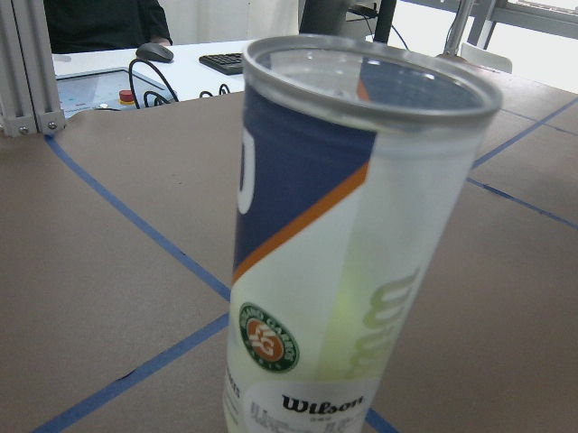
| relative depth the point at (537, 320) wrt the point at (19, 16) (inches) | -3.4 |
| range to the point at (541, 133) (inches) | 30.4 |
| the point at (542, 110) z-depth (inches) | 35.6 |
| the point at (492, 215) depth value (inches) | 19.6 |
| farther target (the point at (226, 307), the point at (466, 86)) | point at (226, 307) |
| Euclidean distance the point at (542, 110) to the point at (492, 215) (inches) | 22.0 |
